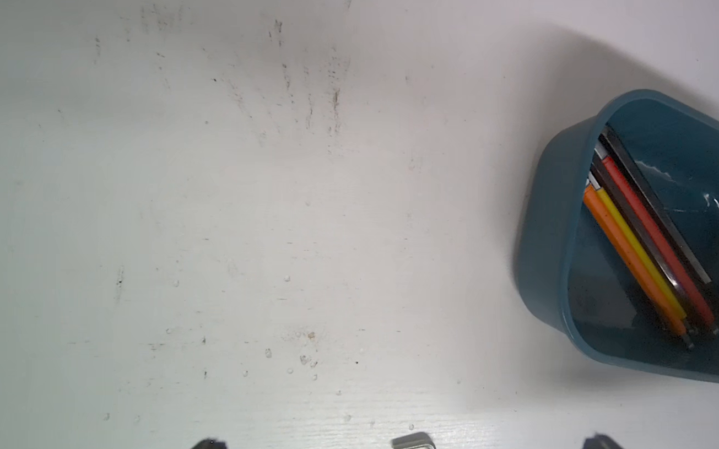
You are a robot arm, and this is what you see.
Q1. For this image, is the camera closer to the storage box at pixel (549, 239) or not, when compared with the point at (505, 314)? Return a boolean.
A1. true

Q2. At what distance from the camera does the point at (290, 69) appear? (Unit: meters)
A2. about 0.238 meters

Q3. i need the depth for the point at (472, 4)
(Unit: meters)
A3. about 0.260 meters

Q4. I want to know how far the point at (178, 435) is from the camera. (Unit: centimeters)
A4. about 22.9 centimeters

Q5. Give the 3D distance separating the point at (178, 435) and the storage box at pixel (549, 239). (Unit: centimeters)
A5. about 25.4 centimeters

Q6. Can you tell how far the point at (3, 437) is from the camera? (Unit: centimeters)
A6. about 21.4 centimeters

